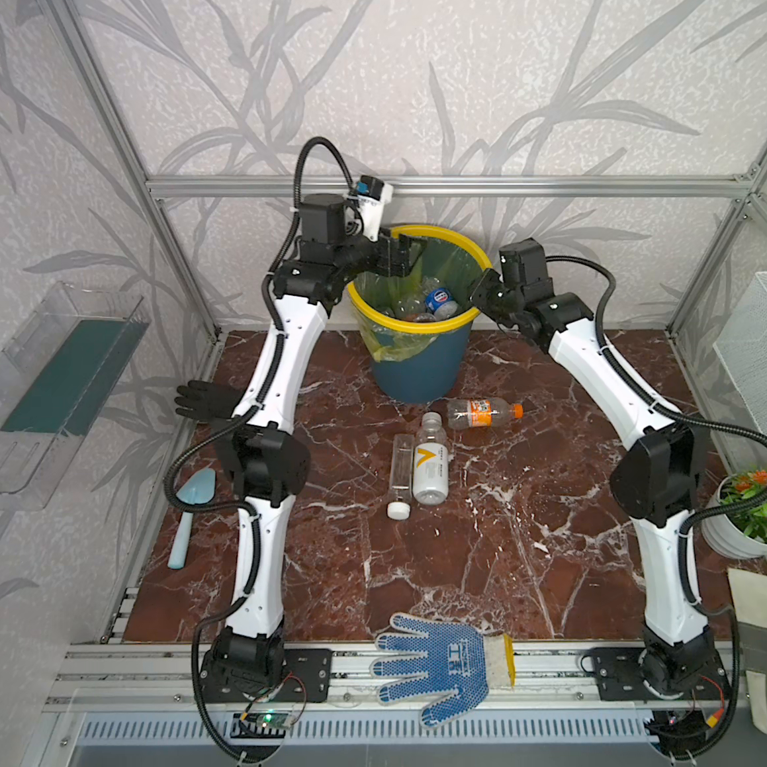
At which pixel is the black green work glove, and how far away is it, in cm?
(204, 401), 108.2 cm
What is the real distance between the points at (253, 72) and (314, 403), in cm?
64.2
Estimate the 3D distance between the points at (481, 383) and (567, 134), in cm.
54.0
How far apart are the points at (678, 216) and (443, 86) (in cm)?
58.0
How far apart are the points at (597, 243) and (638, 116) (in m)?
0.281
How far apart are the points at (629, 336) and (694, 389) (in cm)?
19.6
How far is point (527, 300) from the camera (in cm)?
70.9
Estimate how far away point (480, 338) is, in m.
1.229
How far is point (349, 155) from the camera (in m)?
0.944
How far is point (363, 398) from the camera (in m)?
1.107
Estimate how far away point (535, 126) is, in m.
0.910
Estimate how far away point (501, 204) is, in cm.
103.2
